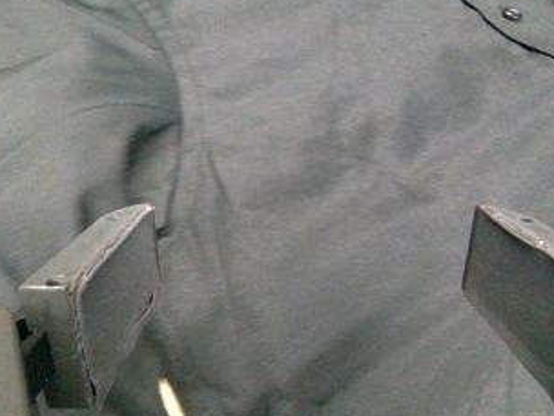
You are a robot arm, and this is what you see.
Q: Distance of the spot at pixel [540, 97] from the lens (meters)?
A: 0.184 m
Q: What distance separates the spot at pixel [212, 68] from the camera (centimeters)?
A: 17.5 cm
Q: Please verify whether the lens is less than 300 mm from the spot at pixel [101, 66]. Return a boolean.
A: true
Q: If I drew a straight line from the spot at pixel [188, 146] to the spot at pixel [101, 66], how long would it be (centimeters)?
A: 6.2 cm
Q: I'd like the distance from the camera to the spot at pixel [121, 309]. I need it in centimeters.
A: 7.7 cm
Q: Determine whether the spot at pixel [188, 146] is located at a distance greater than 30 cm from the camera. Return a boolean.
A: false
